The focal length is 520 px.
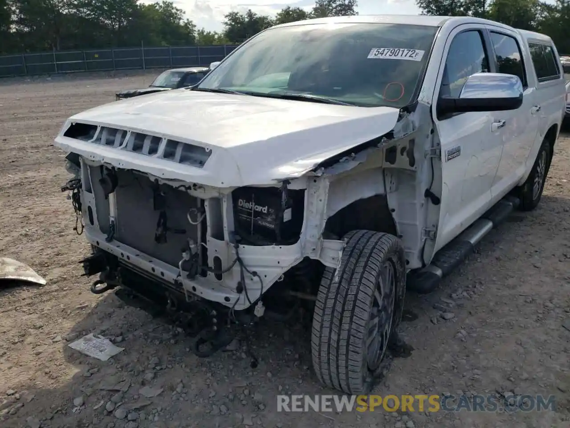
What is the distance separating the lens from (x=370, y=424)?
2746mm

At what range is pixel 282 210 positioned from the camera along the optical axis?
8.08 ft

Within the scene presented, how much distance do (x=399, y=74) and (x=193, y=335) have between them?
2.06 metres

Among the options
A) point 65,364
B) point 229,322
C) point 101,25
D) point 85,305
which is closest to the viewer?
point 229,322

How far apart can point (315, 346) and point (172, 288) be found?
0.83 meters

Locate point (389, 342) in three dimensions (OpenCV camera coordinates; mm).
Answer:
(659, 808, 3307)

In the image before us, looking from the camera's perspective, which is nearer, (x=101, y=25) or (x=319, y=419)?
(x=319, y=419)

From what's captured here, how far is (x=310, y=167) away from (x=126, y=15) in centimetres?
5422

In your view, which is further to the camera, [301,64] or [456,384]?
[301,64]

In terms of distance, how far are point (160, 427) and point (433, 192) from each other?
2.08 metres

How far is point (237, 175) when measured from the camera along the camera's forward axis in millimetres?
2209

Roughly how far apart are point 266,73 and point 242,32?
61385 mm

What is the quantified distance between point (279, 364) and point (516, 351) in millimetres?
1547

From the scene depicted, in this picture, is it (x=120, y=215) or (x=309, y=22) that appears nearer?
(x=120, y=215)

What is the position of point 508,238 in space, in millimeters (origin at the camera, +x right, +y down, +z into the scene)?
(2285, 248, 5352)

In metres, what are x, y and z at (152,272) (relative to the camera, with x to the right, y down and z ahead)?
(-0.72, 0.32, 2.84)

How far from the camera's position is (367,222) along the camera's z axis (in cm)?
330

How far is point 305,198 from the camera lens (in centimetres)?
242

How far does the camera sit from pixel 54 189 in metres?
6.78

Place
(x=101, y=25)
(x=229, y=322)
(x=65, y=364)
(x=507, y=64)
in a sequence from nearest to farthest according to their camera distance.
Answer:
1. (x=229, y=322)
2. (x=65, y=364)
3. (x=507, y=64)
4. (x=101, y=25)

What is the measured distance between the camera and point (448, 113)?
3.29 meters

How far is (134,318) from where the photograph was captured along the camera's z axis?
144 inches

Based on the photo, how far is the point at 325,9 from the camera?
68.1 metres
